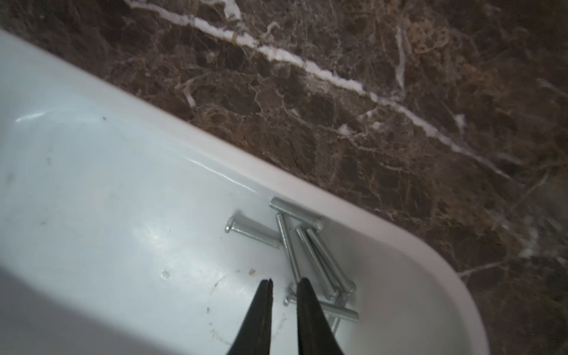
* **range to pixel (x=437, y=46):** 12 cm.
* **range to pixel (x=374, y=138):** 12 cm.
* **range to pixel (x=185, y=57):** 12 cm.
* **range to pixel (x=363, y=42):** 12 cm.
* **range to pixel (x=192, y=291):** 12 cm.
